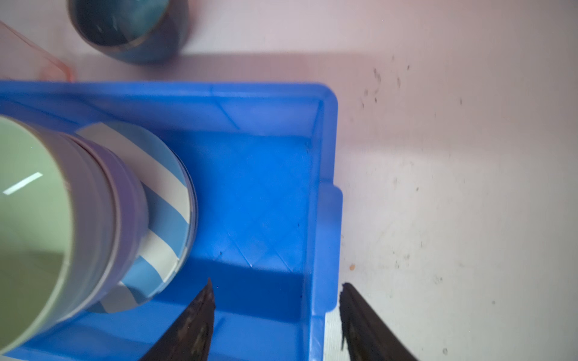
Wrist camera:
How far in front of the end effector tip, along its axis, is the plastic bin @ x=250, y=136?
8.0 inches

Does the ray from the fingers go within 2 inches of the plastic bin?
Yep

The striped plate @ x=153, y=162 is how far from the camera?
9.3 inches

